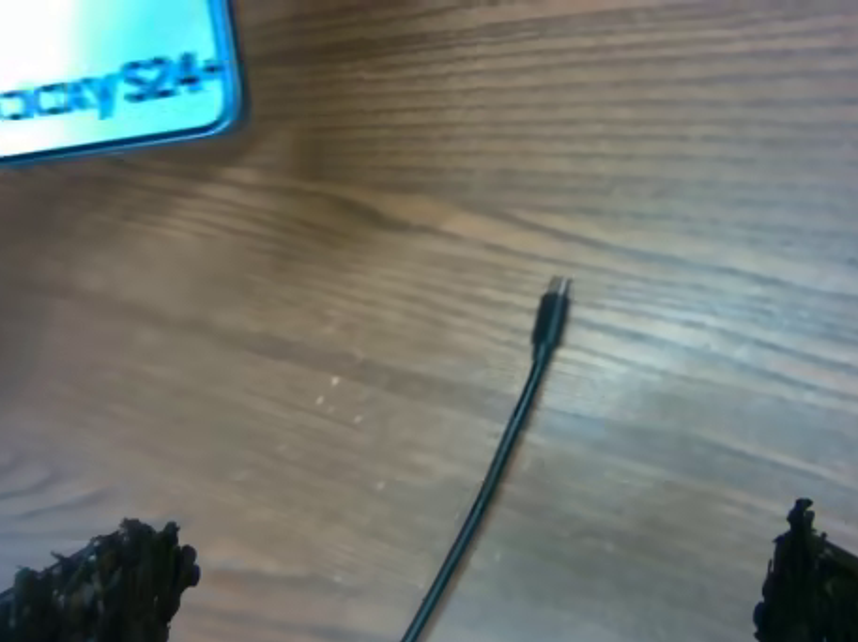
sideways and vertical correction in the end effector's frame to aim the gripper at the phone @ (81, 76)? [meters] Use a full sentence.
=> The sideways and vertical offset from the gripper's axis to the phone @ (81, 76) is 0.094 m to the left and 0.068 m up.
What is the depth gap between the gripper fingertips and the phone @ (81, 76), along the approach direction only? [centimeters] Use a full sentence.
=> The forward offset of the phone @ (81, 76) from the gripper's fingertips along the gripper's pointing direction is 8.2 cm.
